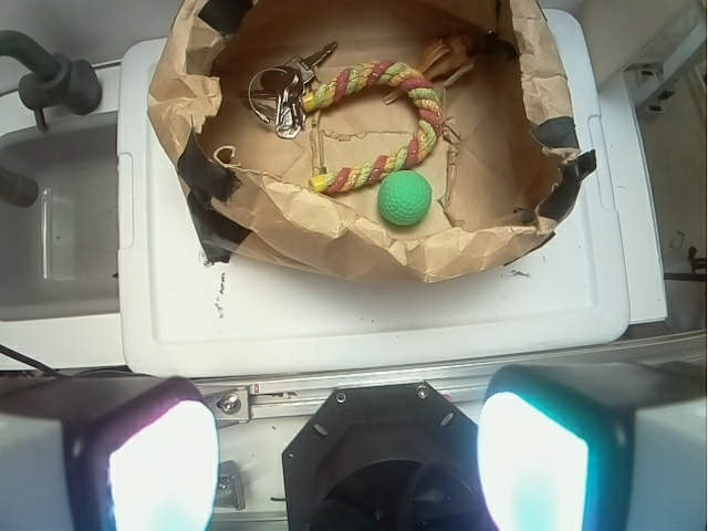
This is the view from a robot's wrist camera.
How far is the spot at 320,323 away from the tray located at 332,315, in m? Looks like 0.011 m.
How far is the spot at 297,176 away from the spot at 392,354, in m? Looks like 0.161 m.
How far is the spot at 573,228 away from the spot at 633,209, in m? Looks like 0.059 m.
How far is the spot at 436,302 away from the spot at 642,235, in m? Looks like 0.187 m.
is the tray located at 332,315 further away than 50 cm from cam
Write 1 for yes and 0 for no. 0
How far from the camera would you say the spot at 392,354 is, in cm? Maybe 28.4 cm.
